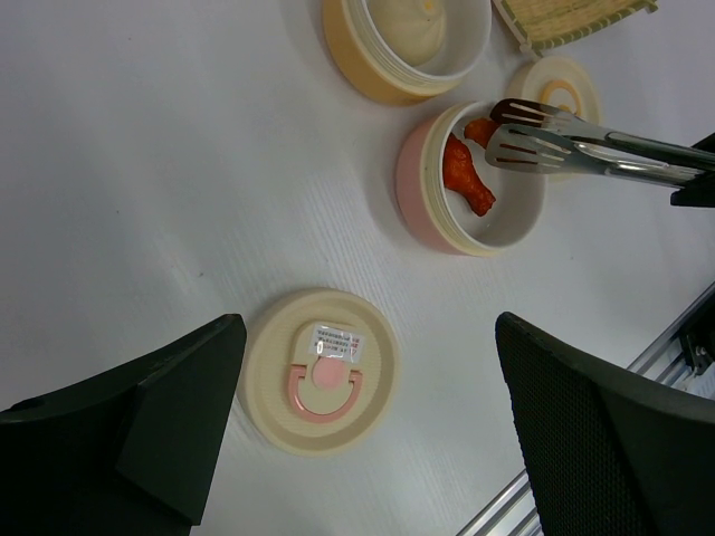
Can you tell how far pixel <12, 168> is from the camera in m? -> 0.230
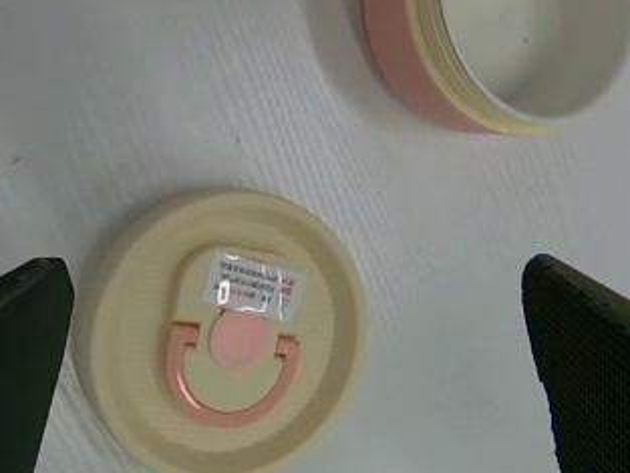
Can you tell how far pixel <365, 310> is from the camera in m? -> 0.335
